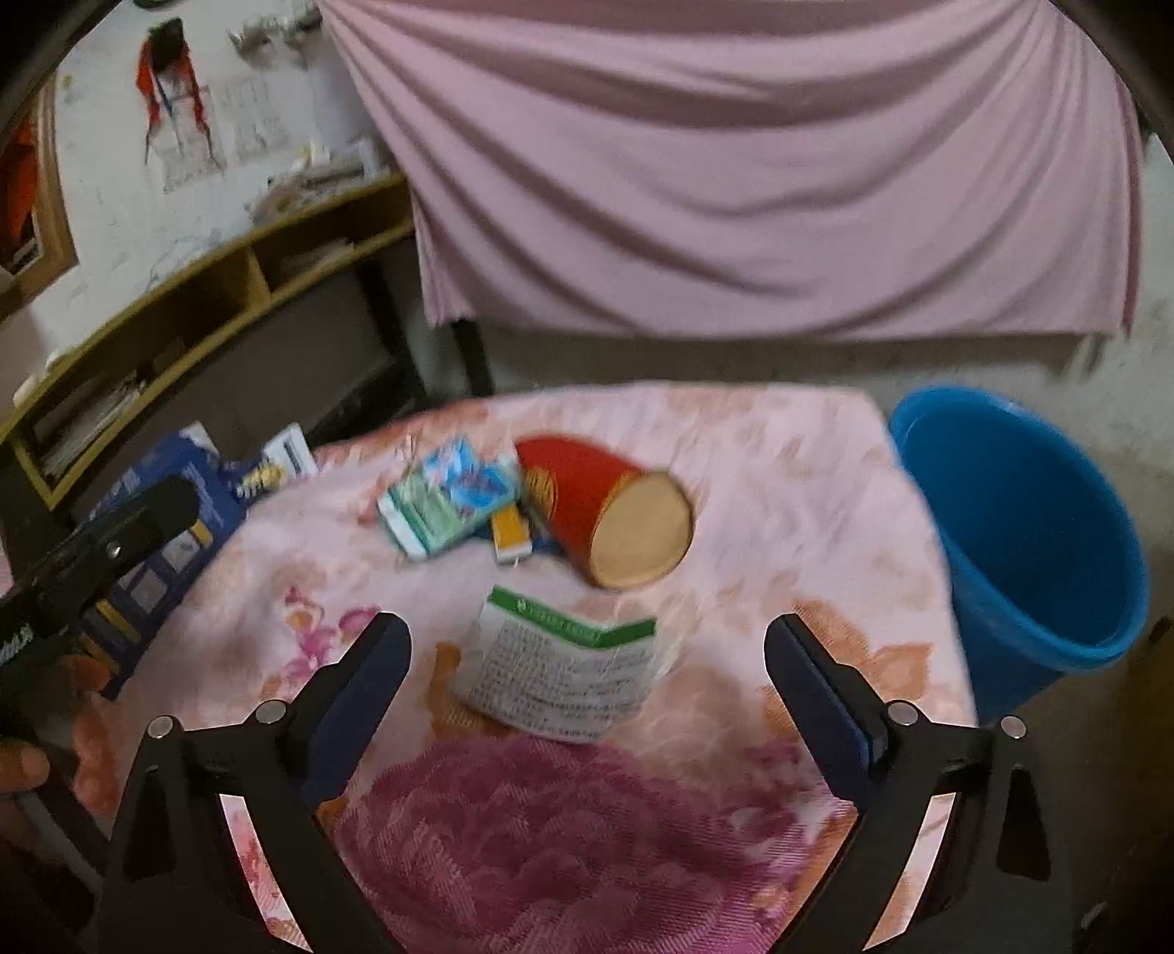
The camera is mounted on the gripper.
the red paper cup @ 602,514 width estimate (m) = 0.048
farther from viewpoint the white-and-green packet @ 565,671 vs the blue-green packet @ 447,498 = blue-green packet
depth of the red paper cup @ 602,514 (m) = 0.165
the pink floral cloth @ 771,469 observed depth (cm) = 21.6
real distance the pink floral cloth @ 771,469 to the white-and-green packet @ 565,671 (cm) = 14.4
